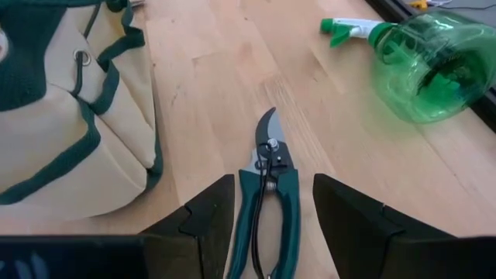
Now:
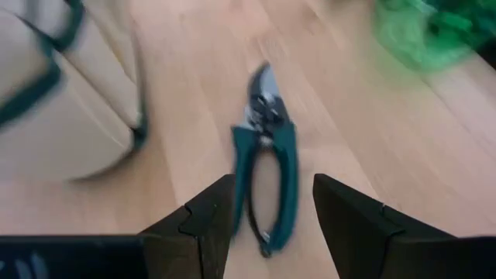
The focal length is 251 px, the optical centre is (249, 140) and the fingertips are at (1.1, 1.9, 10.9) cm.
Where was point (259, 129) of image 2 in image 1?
[264, 173]
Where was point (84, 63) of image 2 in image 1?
[116, 122]
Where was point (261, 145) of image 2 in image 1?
[266, 189]
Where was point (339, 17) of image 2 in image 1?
[341, 67]
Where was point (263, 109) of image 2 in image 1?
[268, 154]
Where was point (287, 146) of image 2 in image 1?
[290, 190]
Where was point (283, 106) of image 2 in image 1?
[287, 151]
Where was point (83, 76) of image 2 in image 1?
[114, 133]
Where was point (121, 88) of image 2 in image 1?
[142, 137]
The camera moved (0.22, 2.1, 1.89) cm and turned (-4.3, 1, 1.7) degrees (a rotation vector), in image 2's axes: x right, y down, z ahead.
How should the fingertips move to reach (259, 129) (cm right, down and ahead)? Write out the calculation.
In image 1: (264, 173)
Lens distortion: small
Without the rotation = (264, 173) rotated by (4.3, -1, -1.7) degrees = (260, 154)
Parallax in y = 154 - 129 = 25 px
Pixels from centre = 154 - 140 = 14 px
Depth = (focal length × move down - pixels from centre × move ahead) / parallax = (251 × 2.1 - 14 × 1.89) / 25 = (527.1 - 26.46) / 25 = 500.64 / 25 = 20.0 cm
Right of the camera = (x - centre x) × depth / focal length = (259 - 249) × 20.0 / 251 = 0.8 cm
Down from the camera = (y - centre y) × depth / focal length = (129 - 140) × 20.0 / 251 = -0.9 cm
From the fingertips = (right, down, depth) - fingertips = (0.8, -0.9, 20.0) - (1.1, 1.9, 10.9) = (-0.3, -2.8, 9.1) cm
Is that point where the fingertips would close? no
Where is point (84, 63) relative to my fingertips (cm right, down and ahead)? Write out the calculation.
In image 1: (116, 122)
Lens distortion: small
Without the rotation = (116, 122) rotated by (4.3, -1, -1.7) degrees = (109, 107)
Parallax in y = 107 - 63 = 44 px
Pixels from centre = 107 - 140 = -33 px
Depth = (focal length × move down - pixels from centre × move ahead) / parallax = (251 × 2.1 - (-33) × 1.89) / 44 = (527.1 - (-62.37)) / 44 = 589.47 / 44 = 13.4 cm
Right of the camera = (x - centre x) × depth / focal length = (84 - 249) × 13.4 / 251 = -8.8 cm
Down from the camera = (y - centre y) × depth / focal length = (63 - 140) × 13.4 / 251 = -4.1 cm
From the fingertips = (right, down, depth) - fingertips = (-8.8, -4.1, 13.4) - (1.1, 1.9, 10.9) = (-9.9, -6.0, 2.5) cm
Is that point where the fingertips would close? no
